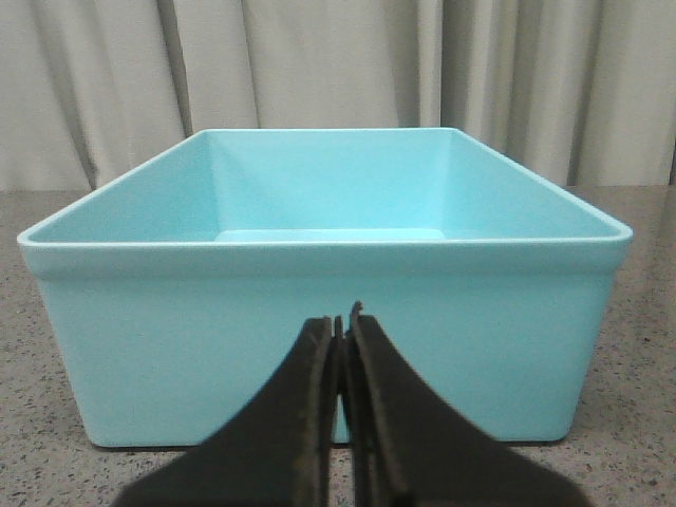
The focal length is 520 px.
Question: distance from the spot at (24, 436) to the spot at (579, 287) in mm? Reply in plain English.
Answer: The distance from the spot at (24, 436) to the spot at (579, 287) is 252mm.

Question: Tell me how far into the scene the spot at (162, 201) sits, measured from the camera. (Unit: mm) Reply in plain English.
Answer: Looking through the camera, the spot at (162, 201) is about 362mm away.

Question: Camera distance of the spot at (69, 237) in mm? Reply in plain English.
Answer: From the viewpoint of this photo, the spot at (69, 237) is 240mm away.

Question: How much more distant than the spot at (579, 287) is the spot at (24, 436) in mm? Reply in plain English.
Answer: The depth of the spot at (24, 436) exceeds that of the spot at (579, 287) by 43mm.

Question: distance camera the spot at (510, 259)
(Unit: mm) Reply in plain English.
Answer: The spot at (510, 259) is at a depth of 193mm.

Question: What distance separates the spot at (579, 32) from the camera in mm? Reply in plain English.
Answer: In camera coordinates, the spot at (579, 32) has a depth of 642mm.

Question: Depth reading at the spot at (312, 126) in mm? Reply in plain English.
Answer: The range from the camera to the spot at (312, 126) is 666mm.

